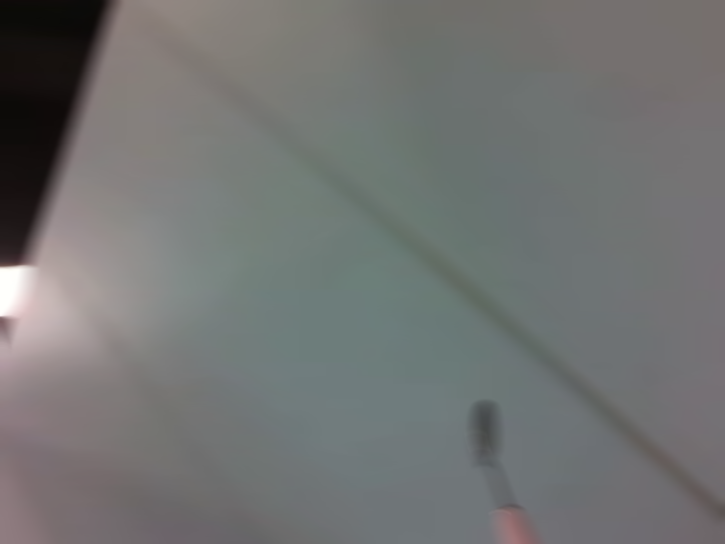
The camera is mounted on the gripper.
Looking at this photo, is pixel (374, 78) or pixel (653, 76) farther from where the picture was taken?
Pixel (374, 78).
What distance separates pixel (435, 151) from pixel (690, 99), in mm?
~218 mm.
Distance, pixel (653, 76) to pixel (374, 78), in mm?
~248 mm.
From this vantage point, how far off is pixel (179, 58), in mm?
~755 mm.
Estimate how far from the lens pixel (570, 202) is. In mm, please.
~604 mm.
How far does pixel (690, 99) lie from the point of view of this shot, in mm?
~547 mm.
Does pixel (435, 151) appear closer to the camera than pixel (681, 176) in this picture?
No.
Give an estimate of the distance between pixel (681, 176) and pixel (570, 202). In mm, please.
~89 mm.
